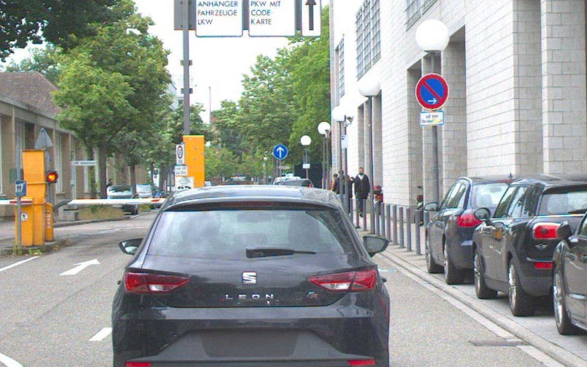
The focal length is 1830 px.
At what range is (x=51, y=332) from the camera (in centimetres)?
1808

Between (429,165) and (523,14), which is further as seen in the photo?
(429,165)

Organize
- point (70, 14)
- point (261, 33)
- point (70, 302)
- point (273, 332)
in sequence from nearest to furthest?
point (273, 332) → point (70, 302) → point (261, 33) → point (70, 14)

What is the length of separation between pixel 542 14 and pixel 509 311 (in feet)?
48.0

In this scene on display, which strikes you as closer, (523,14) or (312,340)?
(312,340)

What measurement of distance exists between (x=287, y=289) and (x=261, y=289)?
0.17m

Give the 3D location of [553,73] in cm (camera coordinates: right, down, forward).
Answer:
(478, -201, 3356)

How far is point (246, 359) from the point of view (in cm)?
1049

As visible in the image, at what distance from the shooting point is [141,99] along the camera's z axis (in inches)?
3049

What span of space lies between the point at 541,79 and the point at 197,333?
23.7 m

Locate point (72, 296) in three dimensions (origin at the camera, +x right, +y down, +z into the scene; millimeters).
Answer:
(-2806, 1427, 23264)

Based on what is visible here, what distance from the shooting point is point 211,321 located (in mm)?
10564

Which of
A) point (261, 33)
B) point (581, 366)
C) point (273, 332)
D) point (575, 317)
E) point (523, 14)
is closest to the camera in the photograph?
point (273, 332)

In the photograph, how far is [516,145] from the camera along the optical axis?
35532 millimetres

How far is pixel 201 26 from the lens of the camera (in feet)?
129

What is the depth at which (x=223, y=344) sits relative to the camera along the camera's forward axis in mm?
10546

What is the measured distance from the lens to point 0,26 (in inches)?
2162

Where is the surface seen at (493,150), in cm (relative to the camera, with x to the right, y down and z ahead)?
(429, -70, 3921)

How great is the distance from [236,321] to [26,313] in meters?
10.2

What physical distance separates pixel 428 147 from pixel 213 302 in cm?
4641

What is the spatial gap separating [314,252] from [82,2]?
138 feet

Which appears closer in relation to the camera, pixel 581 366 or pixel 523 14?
pixel 581 366

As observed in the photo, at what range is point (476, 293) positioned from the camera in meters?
22.8
